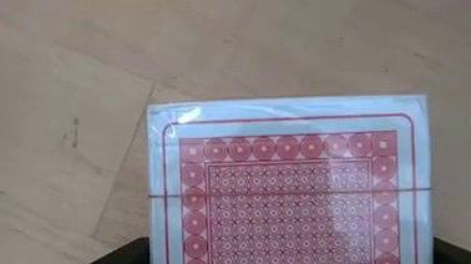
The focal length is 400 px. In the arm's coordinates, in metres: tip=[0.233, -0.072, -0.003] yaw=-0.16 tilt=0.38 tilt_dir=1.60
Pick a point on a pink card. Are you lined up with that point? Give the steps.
Pink card: at (290, 244)
Spot straight below the gripper: (281, 251)
Offset right in the image ≈ 0.001 m
Offset up in the image ≈ 0.004 m
Image right, in the arm's axes = (cos(yaw), sin(yaw)) = (cos(-0.16), sin(-0.16)) = (0.987, -0.159)
Image up, in the arm's axes = (-sin(yaw), cos(yaw)) = (0.159, 0.987)
Move = offset right · image right + offset up · image up = 0.001 · (0.987, -0.159) + 0.004 · (0.159, 0.987) = (0.002, 0.004) m
Target = tip + move = (0.233, -0.072) + (0.002, 0.004) = (0.235, -0.068) m
Distance to move = √(0.002² + 0.004²) = 0.004 m
Lined up (within 0.02 m)? 0.004 < 0.02, so yes
